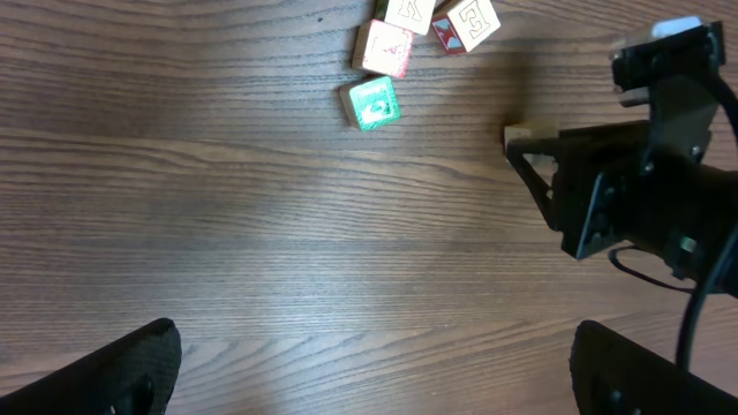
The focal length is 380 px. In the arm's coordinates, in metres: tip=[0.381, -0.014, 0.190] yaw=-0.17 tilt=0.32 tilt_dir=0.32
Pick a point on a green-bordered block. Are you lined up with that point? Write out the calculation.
Green-bordered block: at (367, 97)
Where the gripper would land: (293, 175)
Error right in the image ~ 0.047 m
Error up in the image ~ 0.057 m
Image right, in the arm's axes = (cos(yaw), sin(yaw)) = (cos(-0.17), sin(-0.17)) = (0.986, -0.169)
Image up, in the arm's axes = (-sin(yaw), cos(yaw)) = (0.169, 0.986)
Move = error right * image right + error up * image up = 0.047 * (0.986, -0.169) + 0.057 * (0.169, 0.986) = (0.056, 0.048) m
Goal = tip + move = (0.381, -0.014) + (0.056, 0.048) = (0.437, 0.034) m
Length of the move = sqrt(0.056**2 + 0.048**2) = 0.074 m
Lined up (within 0.02 m)? 0.074 >= 0.02, so no
